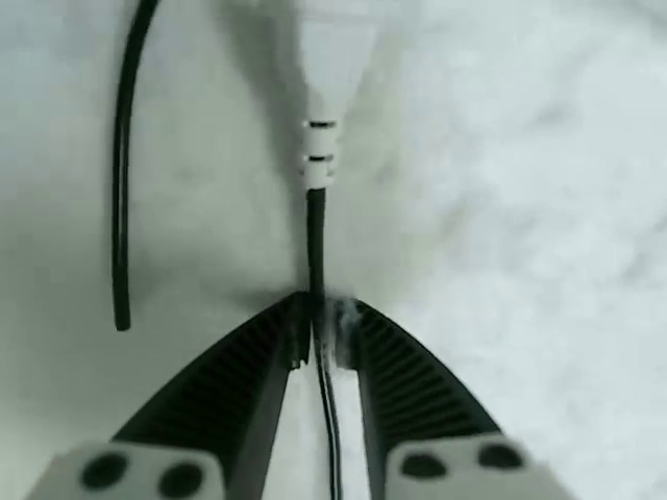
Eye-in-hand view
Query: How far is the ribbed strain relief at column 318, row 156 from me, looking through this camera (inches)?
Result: The ribbed strain relief at column 318, row 156 is at a depth of 4.7 inches.
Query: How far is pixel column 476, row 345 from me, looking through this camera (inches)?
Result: Pixel column 476, row 345 is at a depth of 5.4 inches.
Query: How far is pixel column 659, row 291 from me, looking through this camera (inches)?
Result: Pixel column 659, row 291 is at a depth of 5.1 inches.
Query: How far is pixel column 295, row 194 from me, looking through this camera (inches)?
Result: Pixel column 295, row 194 is at a depth of 4.9 inches.
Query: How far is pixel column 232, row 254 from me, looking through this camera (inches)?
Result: Pixel column 232, row 254 is at a depth of 5.1 inches.
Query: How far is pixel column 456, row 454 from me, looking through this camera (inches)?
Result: Pixel column 456, row 454 is at a depth of 3.1 inches.
